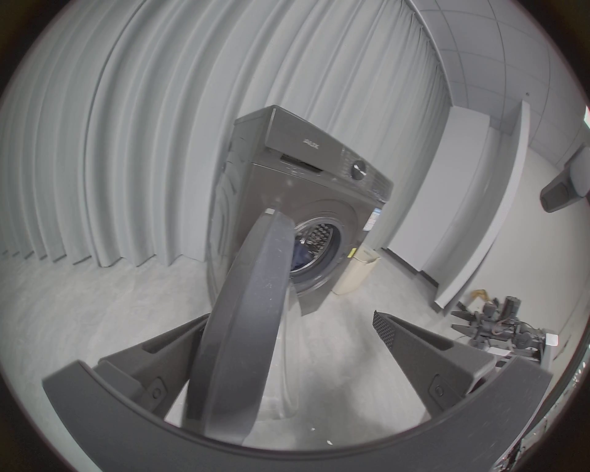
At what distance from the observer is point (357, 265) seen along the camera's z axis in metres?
1.028

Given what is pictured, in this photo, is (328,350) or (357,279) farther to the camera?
(357,279)

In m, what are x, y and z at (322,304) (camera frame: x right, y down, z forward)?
(0.189, 0.472, 1.026)

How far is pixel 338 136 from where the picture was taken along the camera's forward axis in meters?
0.966

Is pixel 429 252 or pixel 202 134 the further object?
pixel 429 252

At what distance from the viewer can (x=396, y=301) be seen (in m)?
1.351

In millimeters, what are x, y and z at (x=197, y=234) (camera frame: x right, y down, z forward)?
(-558, -4, 829)

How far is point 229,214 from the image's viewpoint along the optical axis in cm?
39.7

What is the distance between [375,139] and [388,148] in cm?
25.1

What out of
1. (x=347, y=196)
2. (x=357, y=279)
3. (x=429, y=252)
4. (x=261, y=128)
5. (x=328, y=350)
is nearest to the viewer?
(x=261, y=128)

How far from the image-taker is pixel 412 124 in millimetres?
1220

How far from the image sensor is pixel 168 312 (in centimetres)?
57.9

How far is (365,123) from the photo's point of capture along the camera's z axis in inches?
38.33

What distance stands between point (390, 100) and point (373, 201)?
1164 mm

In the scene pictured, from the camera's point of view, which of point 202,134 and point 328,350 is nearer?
point 202,134

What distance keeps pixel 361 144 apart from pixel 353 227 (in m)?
0.865

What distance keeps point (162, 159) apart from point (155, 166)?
0.059 m

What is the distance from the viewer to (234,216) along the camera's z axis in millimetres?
356

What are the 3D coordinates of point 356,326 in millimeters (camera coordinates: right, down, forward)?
(413, 612, 931)

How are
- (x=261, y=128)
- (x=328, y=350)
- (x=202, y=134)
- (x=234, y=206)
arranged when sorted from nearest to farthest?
(x=261, y=128)
(x=234, y=206)
(x=202, y=134)
(x=328, y=350)

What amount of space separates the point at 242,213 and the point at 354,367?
923 millimetres

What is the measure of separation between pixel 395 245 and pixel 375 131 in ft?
6.780

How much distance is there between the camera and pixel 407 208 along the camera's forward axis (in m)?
2.199
